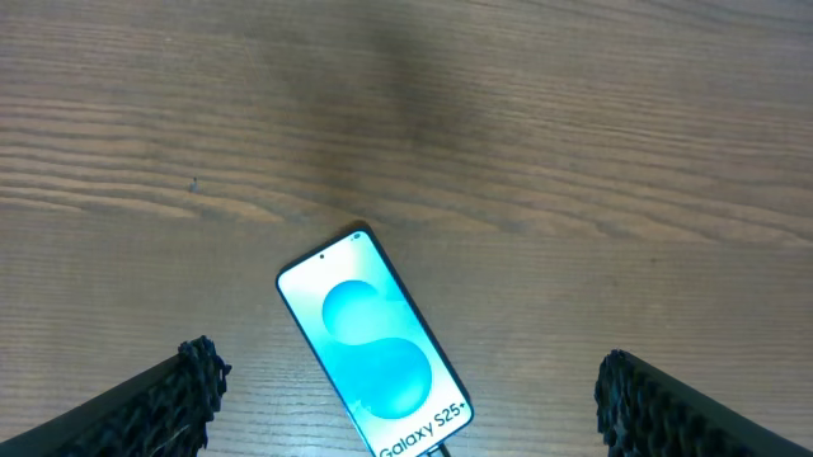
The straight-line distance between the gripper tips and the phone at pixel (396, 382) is 20 cm.
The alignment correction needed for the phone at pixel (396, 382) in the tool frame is 1 cm left and 15 cm down.
